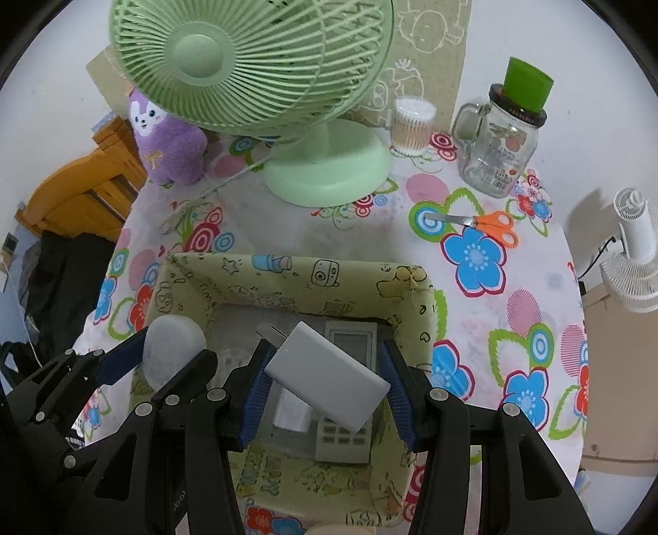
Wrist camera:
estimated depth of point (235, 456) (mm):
148
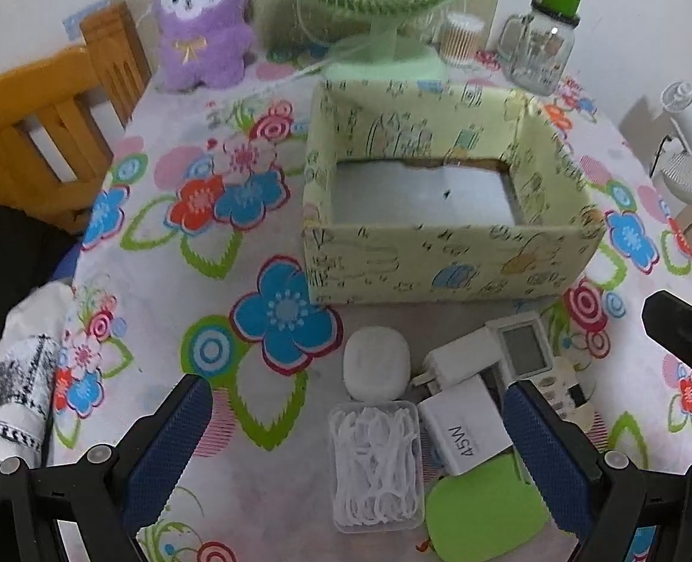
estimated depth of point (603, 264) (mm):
299
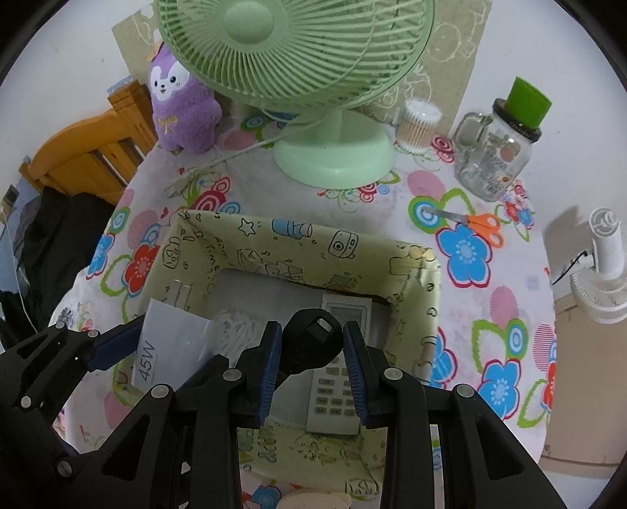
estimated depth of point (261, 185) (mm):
299
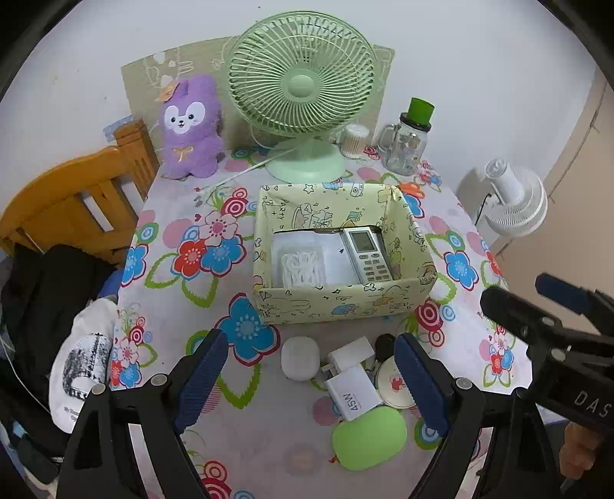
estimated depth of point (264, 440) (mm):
218
